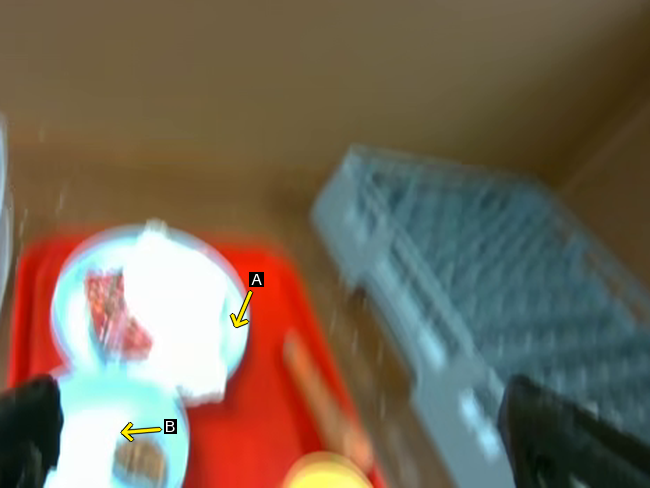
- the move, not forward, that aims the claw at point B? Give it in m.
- 0.12 m to the left; 0.22 m down
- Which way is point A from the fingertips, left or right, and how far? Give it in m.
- 0.05 m to the left
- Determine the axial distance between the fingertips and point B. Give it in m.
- 0.18 m
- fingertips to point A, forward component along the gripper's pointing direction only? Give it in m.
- 0.31 m
